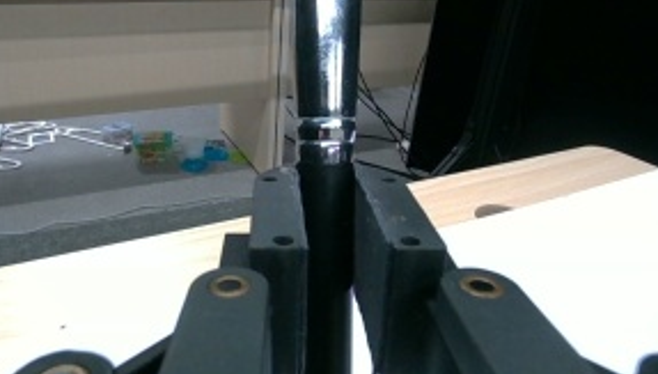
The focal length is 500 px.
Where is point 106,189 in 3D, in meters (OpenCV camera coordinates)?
(-0.774, 0.008, 1.661)

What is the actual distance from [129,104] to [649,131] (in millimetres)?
1281

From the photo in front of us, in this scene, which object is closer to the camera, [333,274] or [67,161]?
[333,274]

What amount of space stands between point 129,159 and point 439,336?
197.2 cm

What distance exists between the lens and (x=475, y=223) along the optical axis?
39.8cm

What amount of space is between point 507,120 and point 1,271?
128.9 cm

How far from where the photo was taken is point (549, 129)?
1292 millimetres

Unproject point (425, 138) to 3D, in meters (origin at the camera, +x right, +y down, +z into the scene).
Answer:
(0.280, -0.143, 1.493)

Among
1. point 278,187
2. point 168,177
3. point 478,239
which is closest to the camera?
point 278,187

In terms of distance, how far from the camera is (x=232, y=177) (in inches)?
72.02

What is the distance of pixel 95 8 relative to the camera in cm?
122.2

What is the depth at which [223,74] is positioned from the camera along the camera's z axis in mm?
1478

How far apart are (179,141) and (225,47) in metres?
0.683

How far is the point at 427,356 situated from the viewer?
0.078 metres

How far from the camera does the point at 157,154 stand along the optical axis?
6.172 feet

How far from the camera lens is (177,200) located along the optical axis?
165.3 cm

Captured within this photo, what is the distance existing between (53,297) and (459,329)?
31.2 cm

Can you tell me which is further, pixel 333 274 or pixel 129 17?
pixel 129 17

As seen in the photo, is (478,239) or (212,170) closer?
(478,239)

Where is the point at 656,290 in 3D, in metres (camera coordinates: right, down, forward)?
(0.213, 0.067, 0.347)

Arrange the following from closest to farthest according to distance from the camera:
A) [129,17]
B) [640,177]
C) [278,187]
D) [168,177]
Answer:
1. [278,187]
2. [640,177]
3. [129,17]
4. [168,177]

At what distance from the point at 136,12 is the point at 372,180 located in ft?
4.491

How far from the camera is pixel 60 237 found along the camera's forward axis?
4.597ft
